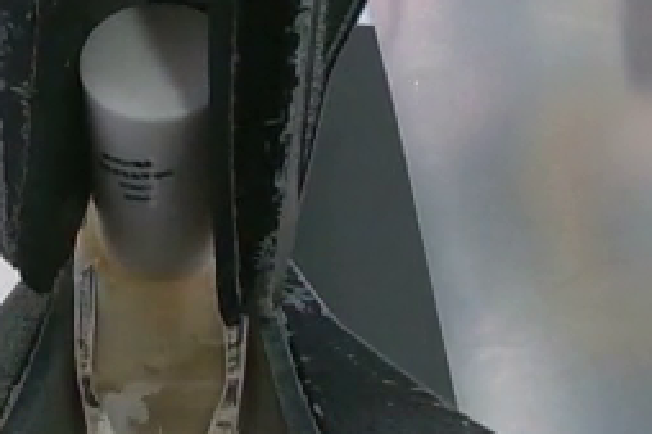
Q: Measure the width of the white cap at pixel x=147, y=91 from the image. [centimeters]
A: 1.1 centimeters
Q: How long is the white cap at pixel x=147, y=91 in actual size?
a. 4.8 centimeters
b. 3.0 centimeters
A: b
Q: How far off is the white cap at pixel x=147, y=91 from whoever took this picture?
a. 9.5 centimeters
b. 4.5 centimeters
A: a
